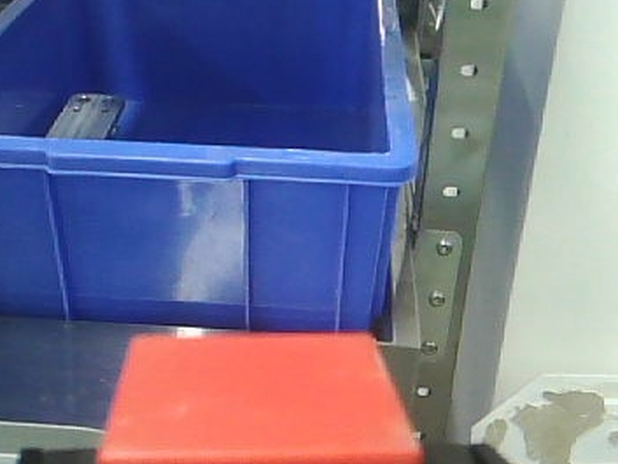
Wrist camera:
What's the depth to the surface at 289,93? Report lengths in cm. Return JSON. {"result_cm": 100.8}
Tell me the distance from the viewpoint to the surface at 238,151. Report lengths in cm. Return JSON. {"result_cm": 55.4}
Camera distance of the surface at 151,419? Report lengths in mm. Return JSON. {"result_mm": 86}
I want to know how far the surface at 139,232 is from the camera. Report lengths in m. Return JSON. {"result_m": 0.591}
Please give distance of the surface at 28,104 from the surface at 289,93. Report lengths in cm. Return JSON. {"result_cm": 32.2}
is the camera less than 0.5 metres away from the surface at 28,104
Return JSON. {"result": false}
